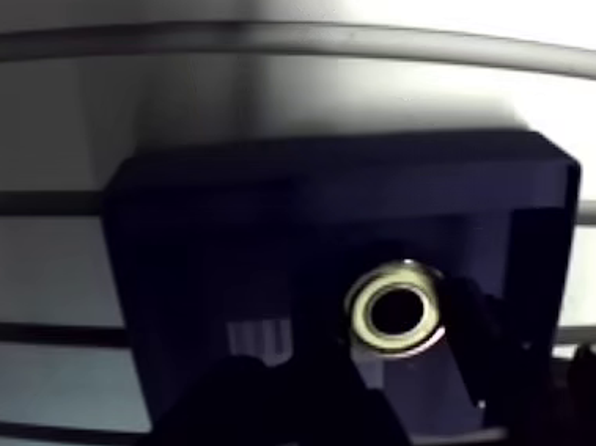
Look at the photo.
closest to lens, the surface at [423, 385] or the surface at [595, 58] = the surface at [595, 58]
the surface at [351, 87] observed depth = 16.7 cm
dist the surface at [404, 82] to the bearing at [395, 308] = 6.7 cm
the bearing at [395, 308] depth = 17.9 cm
the surface at [145, 143] z distance from camera = 17.1 cm
